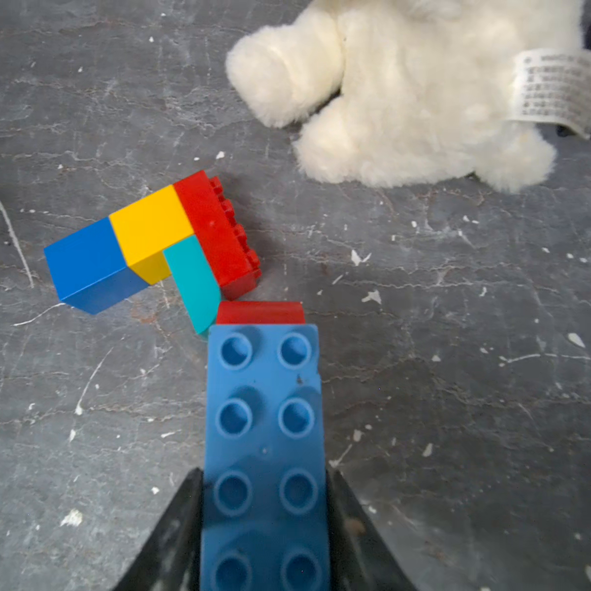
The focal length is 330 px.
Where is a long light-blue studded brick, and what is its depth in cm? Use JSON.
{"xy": [265, 536], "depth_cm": 7.8}
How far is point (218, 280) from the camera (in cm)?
16.7
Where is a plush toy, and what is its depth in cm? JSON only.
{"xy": [416, 60], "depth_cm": 13.5}
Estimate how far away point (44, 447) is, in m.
0.18
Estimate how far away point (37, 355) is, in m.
0.19
